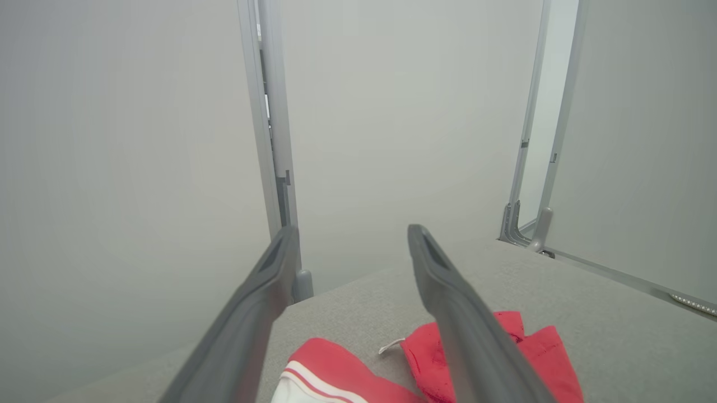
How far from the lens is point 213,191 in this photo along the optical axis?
0.516m

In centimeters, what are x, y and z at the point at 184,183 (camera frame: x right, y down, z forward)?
(-30.9, -5.2, 48.5)

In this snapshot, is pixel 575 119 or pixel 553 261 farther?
pixel 575 119

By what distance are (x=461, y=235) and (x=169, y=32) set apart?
1000 millimetres

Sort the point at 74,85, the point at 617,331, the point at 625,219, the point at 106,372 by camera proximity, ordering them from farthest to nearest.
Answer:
the point at 625,219 → the point at 106,372 → the point at 74,85 → the point at 617,331

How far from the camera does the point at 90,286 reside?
1.449ft

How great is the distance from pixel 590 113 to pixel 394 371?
42.16 inches

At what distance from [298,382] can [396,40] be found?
2.322 feet

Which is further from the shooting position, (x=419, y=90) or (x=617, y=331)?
(x=419, y=90)

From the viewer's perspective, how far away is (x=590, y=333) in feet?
1.028

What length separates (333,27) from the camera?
559 mm

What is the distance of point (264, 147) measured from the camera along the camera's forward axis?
55.1cm

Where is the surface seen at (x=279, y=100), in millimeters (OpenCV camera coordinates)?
(-156, -225, 547)

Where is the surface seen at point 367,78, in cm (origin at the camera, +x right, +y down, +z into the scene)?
(2.0, -31.3, 63.6)

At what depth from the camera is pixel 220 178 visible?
518 mm

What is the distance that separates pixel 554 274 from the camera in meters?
0.436

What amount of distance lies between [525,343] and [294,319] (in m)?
0.264

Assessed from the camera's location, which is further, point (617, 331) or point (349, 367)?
point (617, 331)

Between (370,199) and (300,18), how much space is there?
0.432 metres

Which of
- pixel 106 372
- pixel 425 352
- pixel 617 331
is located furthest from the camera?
pixel 106 372

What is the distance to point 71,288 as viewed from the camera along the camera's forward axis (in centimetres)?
42.6

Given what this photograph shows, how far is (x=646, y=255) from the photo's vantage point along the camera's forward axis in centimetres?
86.9

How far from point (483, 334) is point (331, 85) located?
61.9 centimetres
